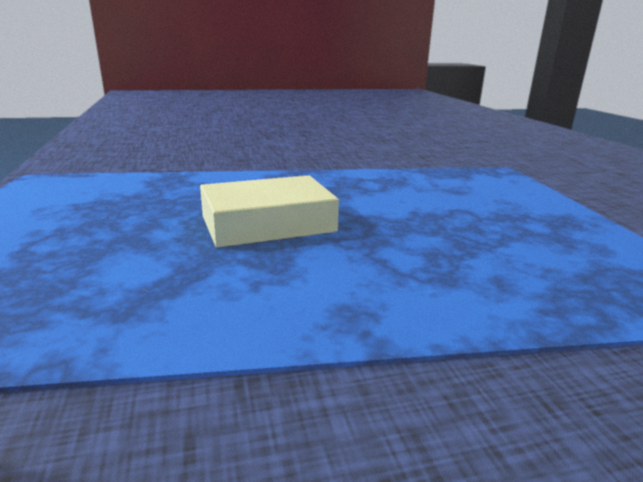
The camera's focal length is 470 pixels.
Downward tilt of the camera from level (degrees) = 24 degrees
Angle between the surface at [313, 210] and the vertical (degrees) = 0 degrees
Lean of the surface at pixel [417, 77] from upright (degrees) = 0 degrees
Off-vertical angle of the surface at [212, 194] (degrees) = 90 degrees
